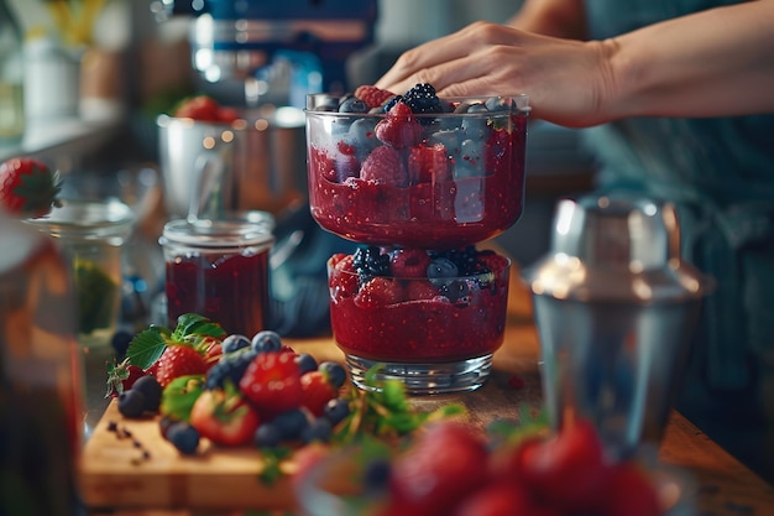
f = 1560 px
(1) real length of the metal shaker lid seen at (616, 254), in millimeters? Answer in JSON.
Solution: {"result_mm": 95}
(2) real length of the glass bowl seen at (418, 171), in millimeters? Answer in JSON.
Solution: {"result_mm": 151}
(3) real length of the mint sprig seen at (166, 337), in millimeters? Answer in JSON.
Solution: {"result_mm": 68}
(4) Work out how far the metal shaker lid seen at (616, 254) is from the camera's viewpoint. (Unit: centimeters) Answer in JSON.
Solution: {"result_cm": 92.0}
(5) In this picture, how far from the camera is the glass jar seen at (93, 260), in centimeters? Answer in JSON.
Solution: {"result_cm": 130.7}
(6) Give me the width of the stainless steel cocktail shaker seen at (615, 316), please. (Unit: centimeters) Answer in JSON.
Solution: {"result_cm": 9.6}
